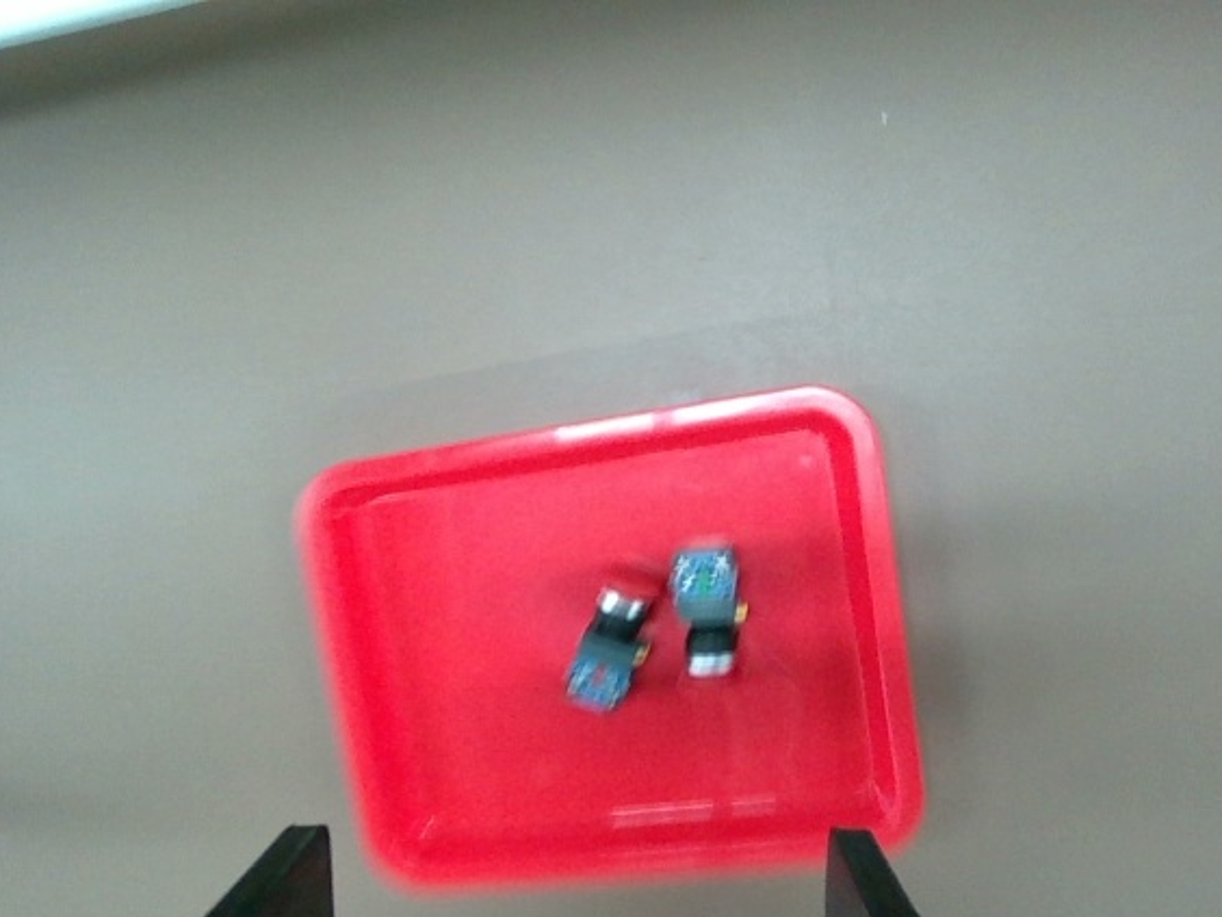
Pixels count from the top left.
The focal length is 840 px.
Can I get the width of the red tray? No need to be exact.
Approximately 33cm.
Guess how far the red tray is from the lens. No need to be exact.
Approximately 51cm.
